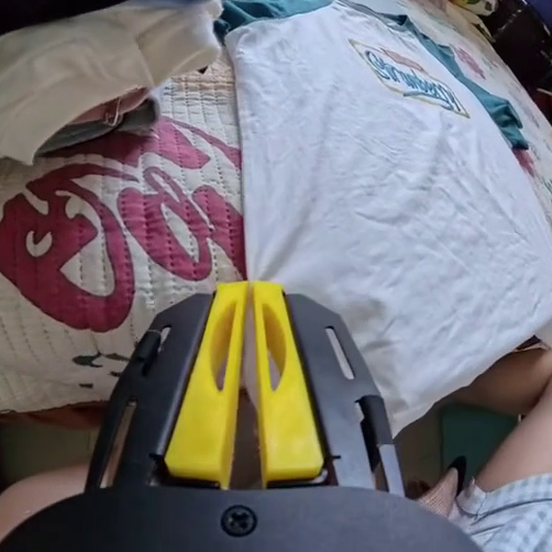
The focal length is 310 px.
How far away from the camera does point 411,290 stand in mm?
289

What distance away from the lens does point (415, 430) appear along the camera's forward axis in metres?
0.933

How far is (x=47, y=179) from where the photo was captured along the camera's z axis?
0.650 ft

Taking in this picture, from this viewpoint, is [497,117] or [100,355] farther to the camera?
[497,117]

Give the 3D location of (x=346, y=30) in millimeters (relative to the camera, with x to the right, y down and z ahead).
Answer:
(141, -449, 458)

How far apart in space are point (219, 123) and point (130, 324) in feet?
0.740

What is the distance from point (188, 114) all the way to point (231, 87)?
0.079 metres

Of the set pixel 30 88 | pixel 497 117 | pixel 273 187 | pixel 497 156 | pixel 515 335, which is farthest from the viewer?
pixel 497 117

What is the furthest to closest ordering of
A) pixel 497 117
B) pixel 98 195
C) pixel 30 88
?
pixel 497 117
pixel 98 195
pixel 30 88

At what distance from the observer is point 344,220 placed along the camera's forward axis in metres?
0.288

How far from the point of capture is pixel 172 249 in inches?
8.79

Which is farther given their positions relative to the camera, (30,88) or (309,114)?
(309,114)

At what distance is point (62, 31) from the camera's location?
0.088m

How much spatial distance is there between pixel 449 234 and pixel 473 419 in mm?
878

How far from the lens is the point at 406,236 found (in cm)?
31.1

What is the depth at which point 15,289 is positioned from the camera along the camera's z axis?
6.74 inches

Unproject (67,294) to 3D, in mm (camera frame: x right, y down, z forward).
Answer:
(-147, 13, 187)

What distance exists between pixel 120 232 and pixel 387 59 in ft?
1.795

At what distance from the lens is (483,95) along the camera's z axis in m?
0.642

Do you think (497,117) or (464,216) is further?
(497,117)

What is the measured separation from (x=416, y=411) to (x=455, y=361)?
7.3 cm

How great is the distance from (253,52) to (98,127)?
0.233 metres

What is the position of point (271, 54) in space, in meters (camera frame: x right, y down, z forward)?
(0.000, -0.289, 0.344)
